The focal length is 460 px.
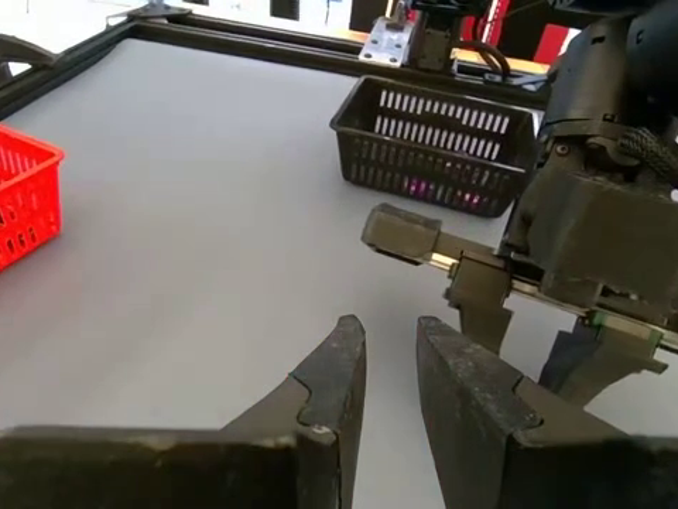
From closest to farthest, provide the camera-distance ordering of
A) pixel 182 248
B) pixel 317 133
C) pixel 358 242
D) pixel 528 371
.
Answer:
pixel 528 371
pixel 182 248
pixel 358 242
pixel 317 133

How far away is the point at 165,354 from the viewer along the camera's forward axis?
23.8 centimetres

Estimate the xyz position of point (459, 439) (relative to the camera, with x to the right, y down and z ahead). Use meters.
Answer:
(0.020, 0.030, 0.074)

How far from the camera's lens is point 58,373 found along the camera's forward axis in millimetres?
223

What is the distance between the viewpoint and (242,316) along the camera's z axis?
0.860 feet

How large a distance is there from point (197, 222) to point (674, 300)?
0.890 ft

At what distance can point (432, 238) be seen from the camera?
0.201 meters

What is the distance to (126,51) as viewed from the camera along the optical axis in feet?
1.695

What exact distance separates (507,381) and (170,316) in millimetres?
222

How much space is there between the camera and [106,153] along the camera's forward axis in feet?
1.205

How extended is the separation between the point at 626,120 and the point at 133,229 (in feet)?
0.928

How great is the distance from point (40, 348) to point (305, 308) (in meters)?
0.141

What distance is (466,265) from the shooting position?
0.199 meters

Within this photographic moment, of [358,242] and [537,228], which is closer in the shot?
[537,228]

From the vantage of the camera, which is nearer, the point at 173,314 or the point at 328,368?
the point at 328,368

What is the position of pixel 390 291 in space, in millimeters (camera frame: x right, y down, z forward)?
(32, 24, 289)

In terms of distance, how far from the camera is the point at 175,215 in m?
0.320
